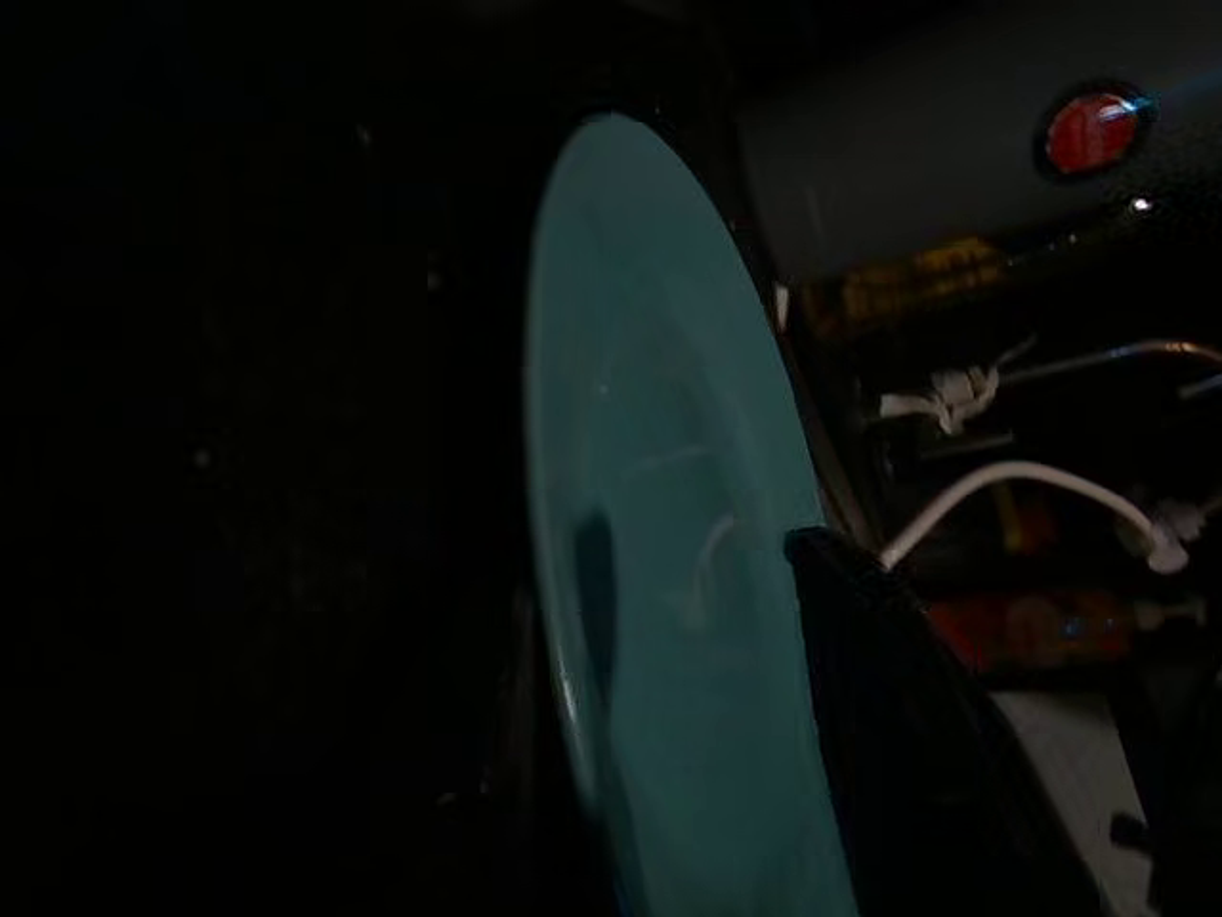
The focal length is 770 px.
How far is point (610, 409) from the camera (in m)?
0.16
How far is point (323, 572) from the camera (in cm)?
9.8
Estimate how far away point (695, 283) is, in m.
0.21
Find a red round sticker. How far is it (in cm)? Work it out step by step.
Pixel: (1093, 132)
Opposite edges: (1084, 96), (1100, 166)
Size in the image = √((1100 - 1084)² + (166 - 96)²) = 72 px
Physical size ≈ 3.3 cm
Depth = focal length · physical size / size in the image = 770 · 3.3 / 72 = 35.3 cm
